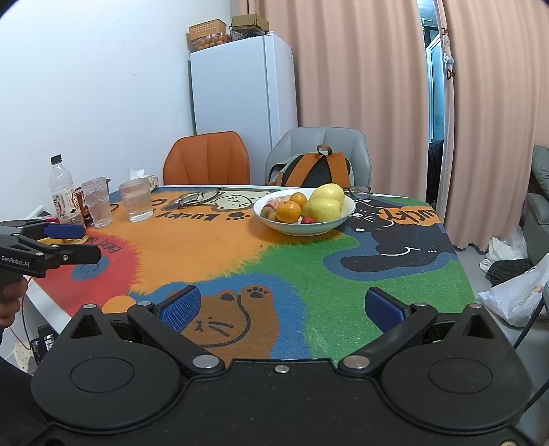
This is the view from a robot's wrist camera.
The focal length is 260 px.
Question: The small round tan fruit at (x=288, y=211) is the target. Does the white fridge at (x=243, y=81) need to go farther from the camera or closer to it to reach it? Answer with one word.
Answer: Closer.

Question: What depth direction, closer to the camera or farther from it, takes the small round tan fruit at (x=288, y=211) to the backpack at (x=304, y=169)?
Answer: Farther.

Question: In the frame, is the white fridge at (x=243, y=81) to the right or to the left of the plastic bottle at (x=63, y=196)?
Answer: Right.

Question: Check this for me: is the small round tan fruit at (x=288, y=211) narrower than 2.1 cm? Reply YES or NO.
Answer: NO.

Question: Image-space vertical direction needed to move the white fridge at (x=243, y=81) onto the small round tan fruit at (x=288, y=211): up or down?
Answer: Down.

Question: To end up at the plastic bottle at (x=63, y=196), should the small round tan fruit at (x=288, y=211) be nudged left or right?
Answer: Left.

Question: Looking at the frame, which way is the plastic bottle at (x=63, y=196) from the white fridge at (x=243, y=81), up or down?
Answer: Down.

